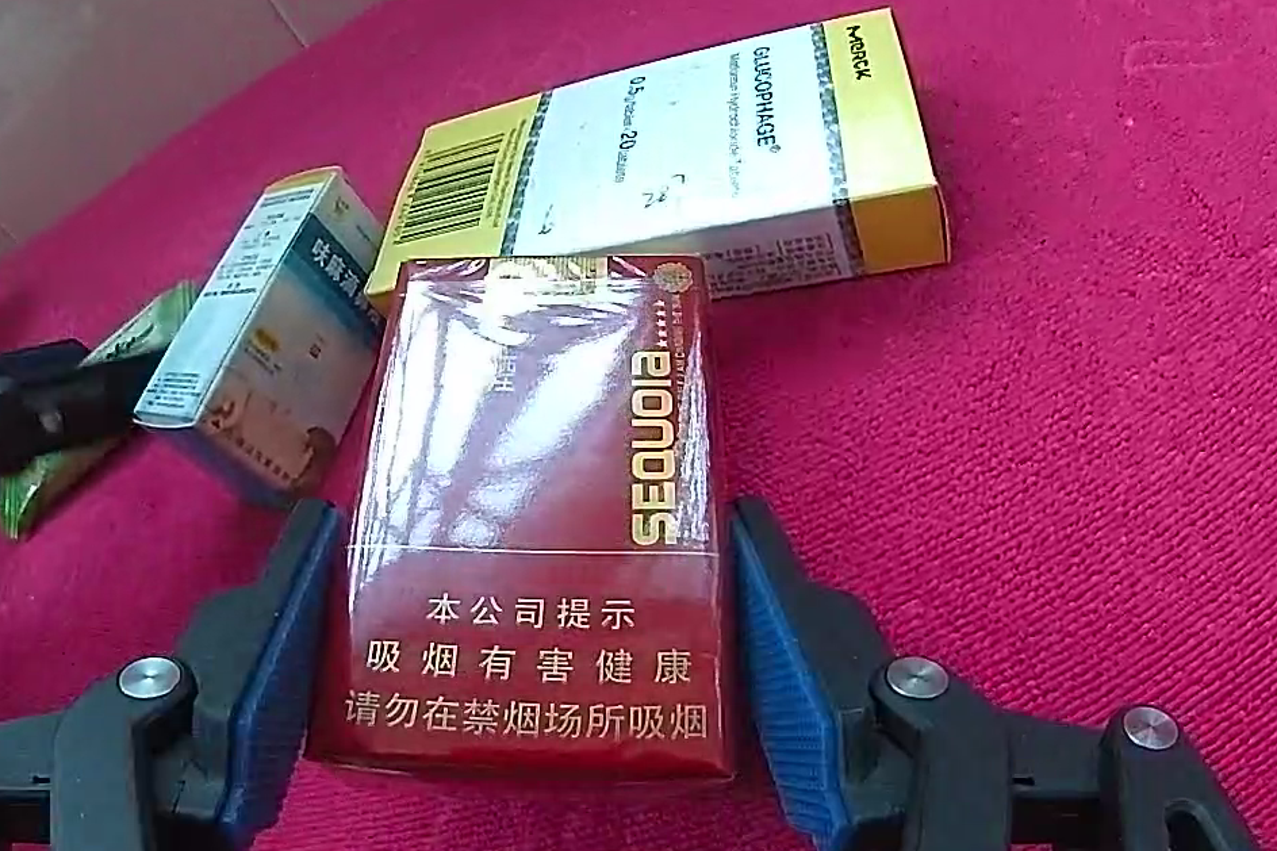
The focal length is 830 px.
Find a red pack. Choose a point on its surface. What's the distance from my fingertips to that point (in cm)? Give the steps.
Where the fingertips would meet: at (540, 553), depth ~ 12.9 cm
Red pack: at (533, 540), depth ~ 10.5 cm
Forward = object depth - fingertip depth = 10.5 - 12.9 = -2.4 cm
Right of the fingertips ~ -0.1 cm
Down from the fingertips ~ -0.9 cm
Total distance = sqrt(forward**2 + right**2 + down**2) = sqrt((-2.4)**2 + (-0.1)**2 + (-0.9)**2) = 2.6 cm
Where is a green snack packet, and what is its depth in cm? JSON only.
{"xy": [14, 516], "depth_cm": 21.6}
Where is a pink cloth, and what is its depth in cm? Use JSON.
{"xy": [1247, 424], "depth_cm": 9.0}
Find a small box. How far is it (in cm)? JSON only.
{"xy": [263, 375], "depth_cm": 16.0}
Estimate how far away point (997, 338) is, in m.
0.12
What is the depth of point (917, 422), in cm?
12.1
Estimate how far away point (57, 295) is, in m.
0.32
